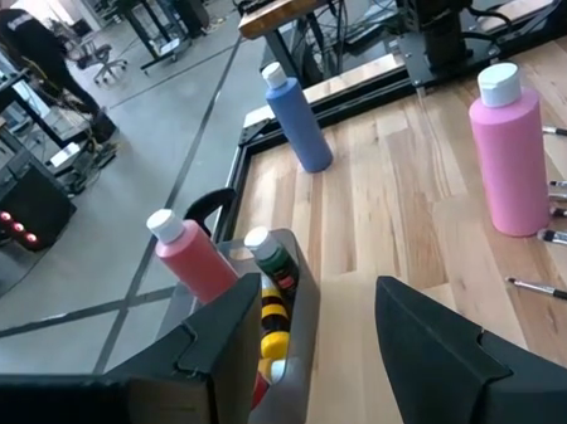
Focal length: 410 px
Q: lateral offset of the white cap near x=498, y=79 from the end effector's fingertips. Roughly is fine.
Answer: It's 15 cm right.
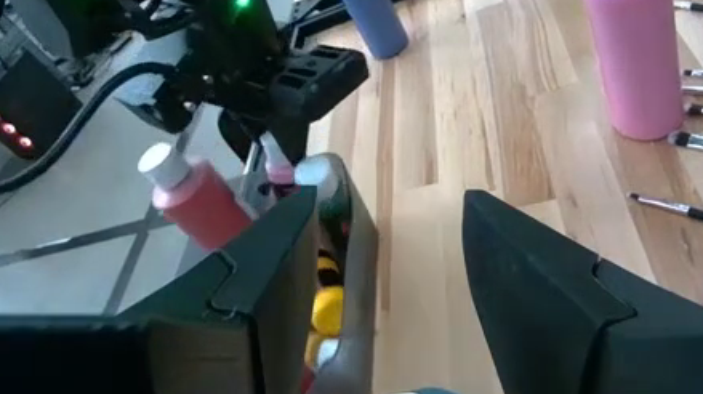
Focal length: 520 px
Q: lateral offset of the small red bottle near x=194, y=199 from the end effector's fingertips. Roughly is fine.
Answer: It's 11 cm left.
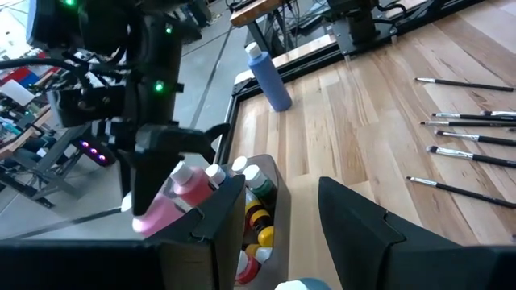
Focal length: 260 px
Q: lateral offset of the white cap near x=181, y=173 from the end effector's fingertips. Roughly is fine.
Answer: It's 12 cm left.
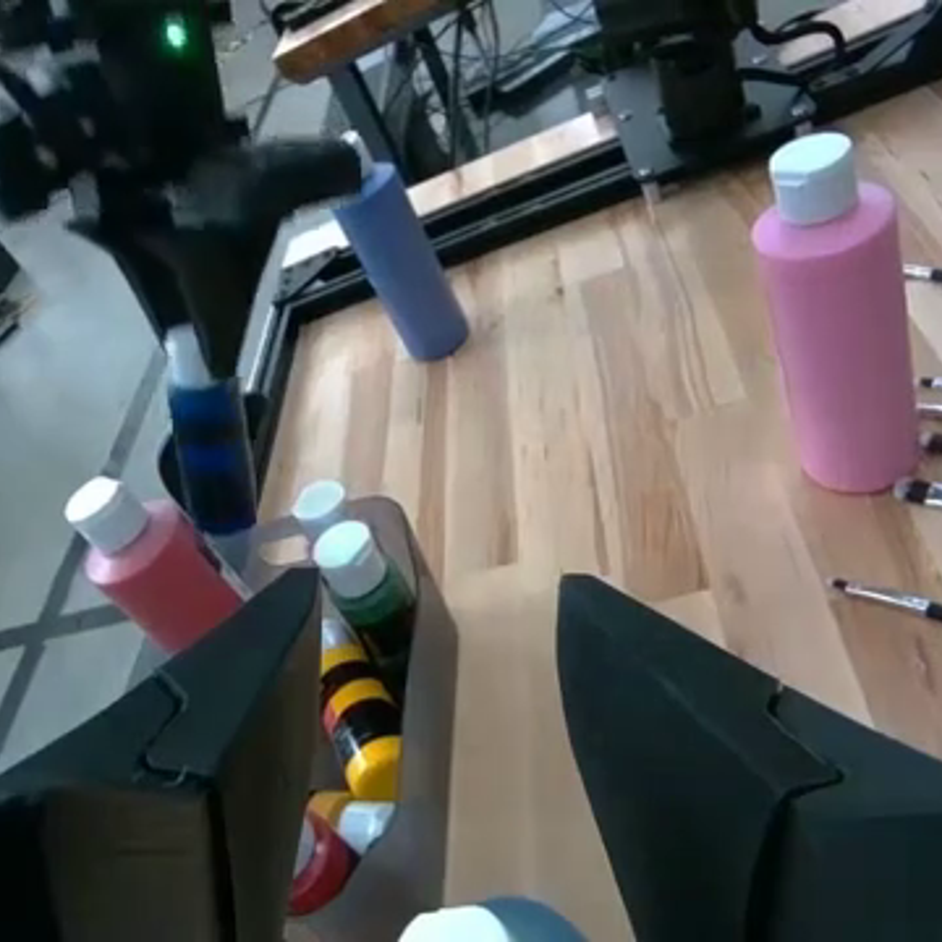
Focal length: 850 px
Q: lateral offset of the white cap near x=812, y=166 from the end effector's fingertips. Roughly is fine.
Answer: It's 15 cm right.
